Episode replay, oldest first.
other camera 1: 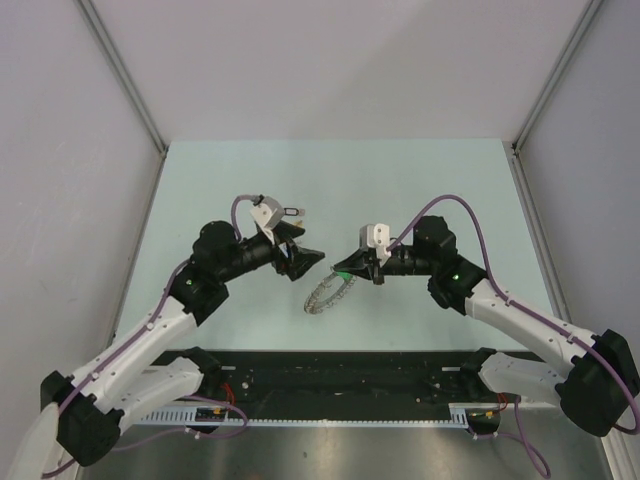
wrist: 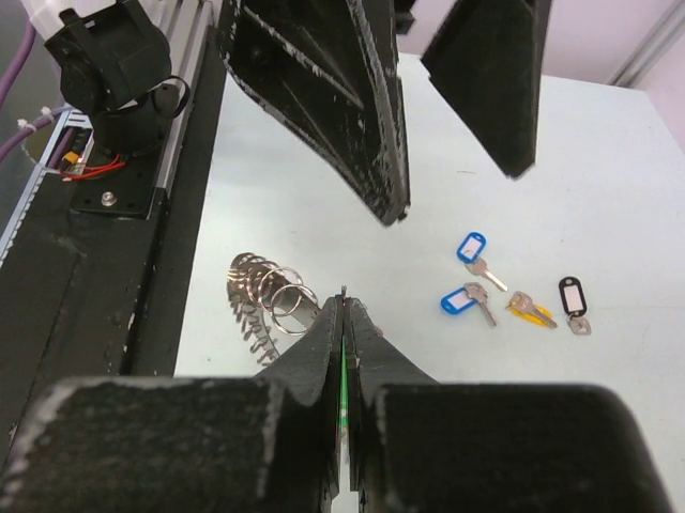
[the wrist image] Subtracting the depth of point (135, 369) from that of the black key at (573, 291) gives 10.5 cm.
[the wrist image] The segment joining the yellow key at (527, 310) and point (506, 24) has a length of 34.1 cm.
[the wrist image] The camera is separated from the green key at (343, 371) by 8.7 cm.
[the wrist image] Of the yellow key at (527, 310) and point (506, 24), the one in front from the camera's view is point (506, 24).
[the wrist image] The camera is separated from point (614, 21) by 66.4 cm.
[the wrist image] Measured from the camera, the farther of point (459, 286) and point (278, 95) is point (459, 286).
